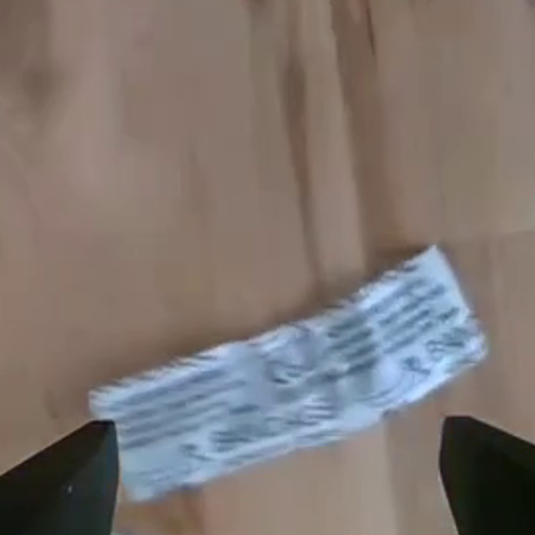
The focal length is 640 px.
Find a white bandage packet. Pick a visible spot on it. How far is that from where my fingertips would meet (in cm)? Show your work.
Where the fingertips would meet: pixel (290, 439), depth ~ 10.9 cm
White bandage packet: pixel (281, 391), depth ~ 13.8 cm
Ahead = object depth - fingertip depth = 13.8 - 10.9 = 2.9 cm
Right of the fingertips ~ 0.1 cm
Down from the fingertips ~ -0.5 cm
Distance = sqrt(ahead**2 + right**2 + down**2) = sqrt(2.9**2 + 0.1**2 + (-0.5)**2) = 2.9 cm
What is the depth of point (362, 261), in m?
0.140
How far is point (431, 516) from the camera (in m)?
0.147
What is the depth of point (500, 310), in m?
0.145
